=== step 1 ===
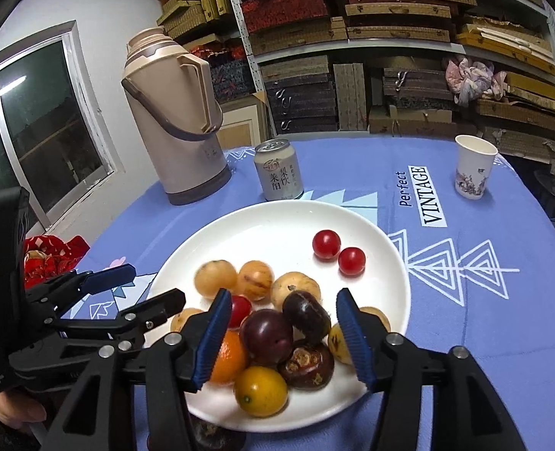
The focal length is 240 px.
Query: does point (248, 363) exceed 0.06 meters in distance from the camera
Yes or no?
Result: yes
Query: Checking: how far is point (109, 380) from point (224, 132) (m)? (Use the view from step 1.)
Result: about 1.469 meters
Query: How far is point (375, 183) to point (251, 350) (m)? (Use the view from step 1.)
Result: about 0.317 meters
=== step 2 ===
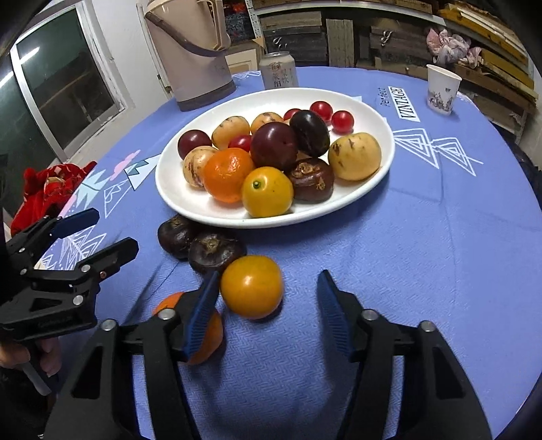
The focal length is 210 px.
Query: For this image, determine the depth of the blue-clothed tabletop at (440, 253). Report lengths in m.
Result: about 0.118 meters
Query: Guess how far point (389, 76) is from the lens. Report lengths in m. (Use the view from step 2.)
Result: about 0.365 meters
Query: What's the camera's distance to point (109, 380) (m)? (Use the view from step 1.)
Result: about 0.047 meters
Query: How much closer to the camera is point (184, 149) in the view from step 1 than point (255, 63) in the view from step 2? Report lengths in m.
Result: 0.630 meters
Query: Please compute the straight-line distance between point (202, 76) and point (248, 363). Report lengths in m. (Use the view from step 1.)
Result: about 0.425 meters
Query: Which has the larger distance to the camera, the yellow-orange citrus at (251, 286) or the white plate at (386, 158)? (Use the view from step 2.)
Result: the white plate
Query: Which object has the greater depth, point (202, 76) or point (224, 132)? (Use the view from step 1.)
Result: point (224, 132)
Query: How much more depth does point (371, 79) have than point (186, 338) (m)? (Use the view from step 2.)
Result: about 0.286 meters
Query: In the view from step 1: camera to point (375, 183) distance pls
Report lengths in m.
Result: about 0.354 meters
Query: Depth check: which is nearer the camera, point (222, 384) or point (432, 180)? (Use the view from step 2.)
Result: point (222, 384)
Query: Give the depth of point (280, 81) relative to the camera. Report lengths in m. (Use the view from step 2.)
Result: about 0.304 meters
